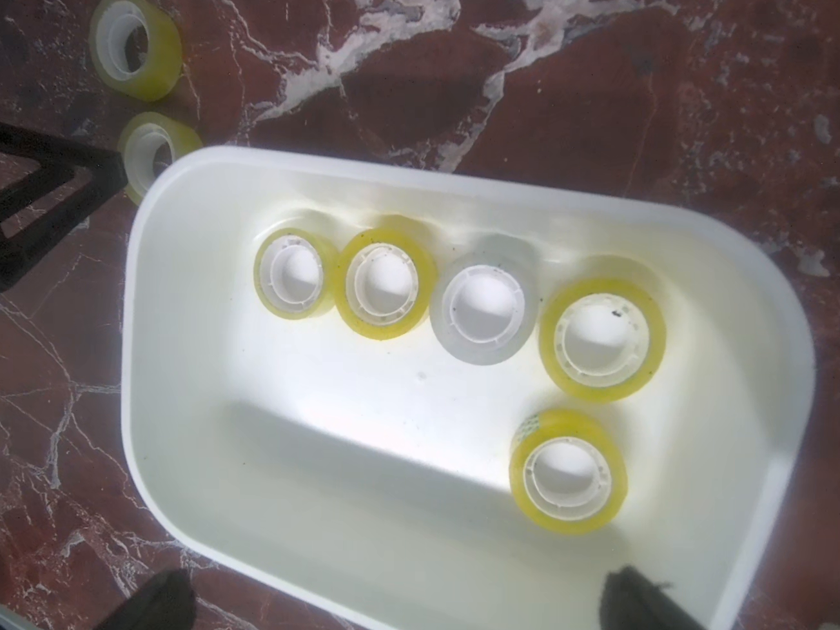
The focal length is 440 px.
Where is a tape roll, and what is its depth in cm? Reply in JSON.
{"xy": [566, 466], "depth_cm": 20.6}
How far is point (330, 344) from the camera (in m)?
0.232
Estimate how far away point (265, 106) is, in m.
0.228
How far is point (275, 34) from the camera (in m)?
0.221
